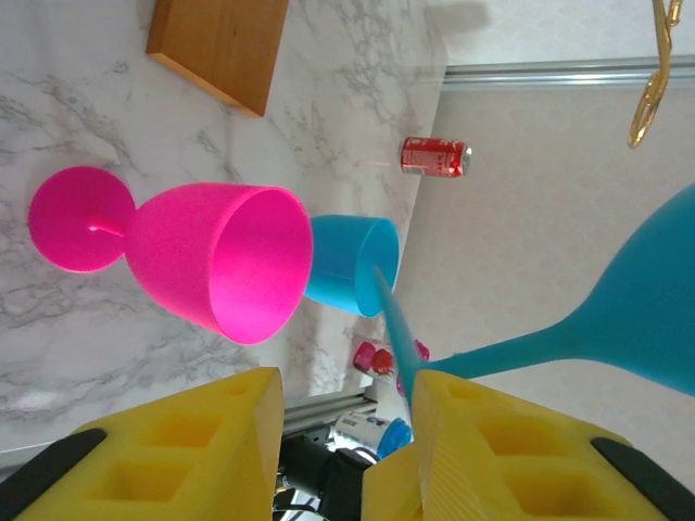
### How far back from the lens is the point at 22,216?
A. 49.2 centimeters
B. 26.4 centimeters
B.

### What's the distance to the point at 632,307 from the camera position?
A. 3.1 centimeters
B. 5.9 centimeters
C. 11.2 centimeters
C.

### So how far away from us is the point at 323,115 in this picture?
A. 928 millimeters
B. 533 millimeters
B.

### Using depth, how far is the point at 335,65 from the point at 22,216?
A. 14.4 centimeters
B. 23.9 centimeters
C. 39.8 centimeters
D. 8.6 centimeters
C.

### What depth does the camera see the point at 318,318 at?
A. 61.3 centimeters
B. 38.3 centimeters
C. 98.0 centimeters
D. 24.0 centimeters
A.

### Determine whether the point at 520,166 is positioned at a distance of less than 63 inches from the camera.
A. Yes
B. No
A.

